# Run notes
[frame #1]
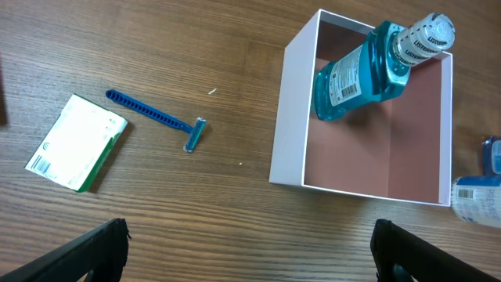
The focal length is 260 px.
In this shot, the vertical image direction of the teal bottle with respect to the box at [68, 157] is up.
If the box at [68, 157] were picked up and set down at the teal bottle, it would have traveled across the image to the right.
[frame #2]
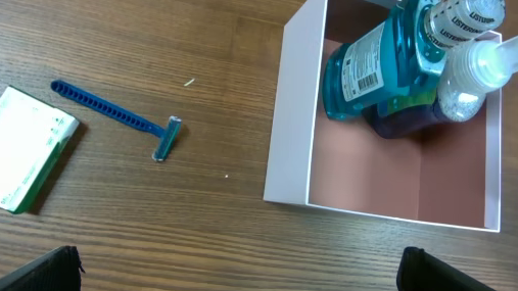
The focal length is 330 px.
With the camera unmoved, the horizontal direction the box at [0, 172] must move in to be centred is right.
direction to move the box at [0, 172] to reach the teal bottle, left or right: right
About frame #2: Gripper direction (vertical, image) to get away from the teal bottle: down.
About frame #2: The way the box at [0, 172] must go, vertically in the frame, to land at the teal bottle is up.
